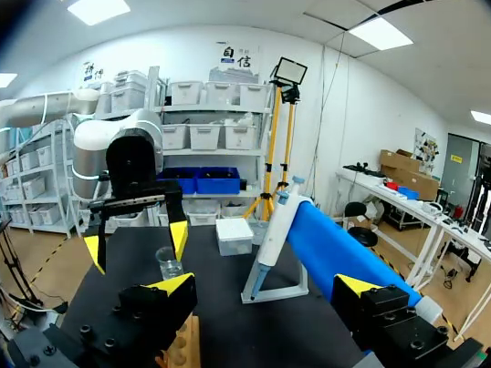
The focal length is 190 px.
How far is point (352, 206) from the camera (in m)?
1.696
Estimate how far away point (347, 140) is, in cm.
257.2
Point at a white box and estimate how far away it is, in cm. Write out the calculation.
Location: (235, 237)
Edge pixels: (216, 236), (253, 236)
Apparent size = 253 - 216 = 37 px
True size ≈ 10.9 cm
Depth = focal length · true size / apparent size = 190 · 10.9 / 37 = 56.0 cm
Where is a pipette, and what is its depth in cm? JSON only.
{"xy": [268, 250], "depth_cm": 29.0}
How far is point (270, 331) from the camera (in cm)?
33.8
